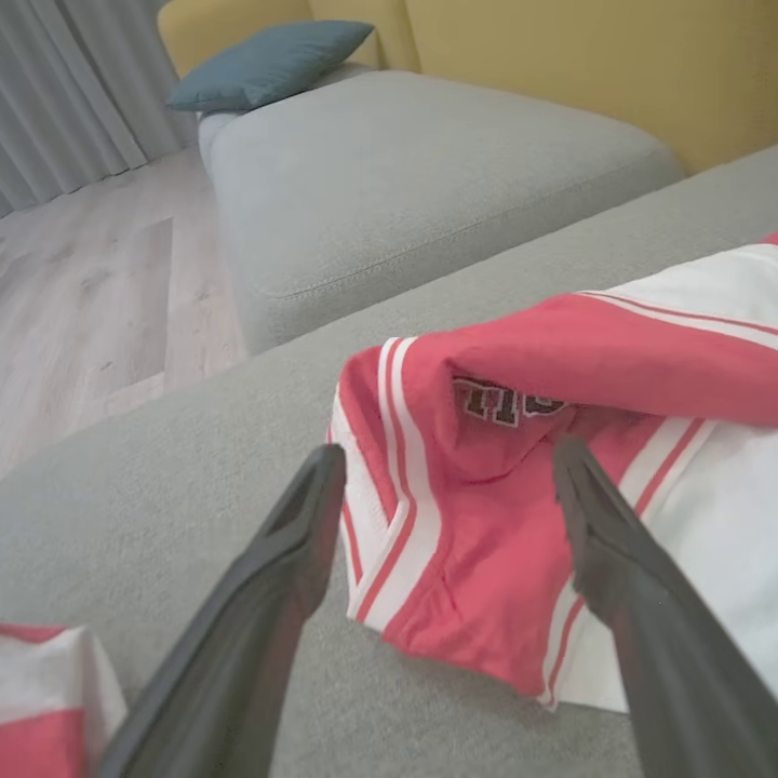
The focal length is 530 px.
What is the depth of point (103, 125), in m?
2.875
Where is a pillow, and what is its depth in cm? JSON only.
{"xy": [268, 66], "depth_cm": 136.8}
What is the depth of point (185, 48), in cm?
222.5
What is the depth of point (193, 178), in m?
2.460
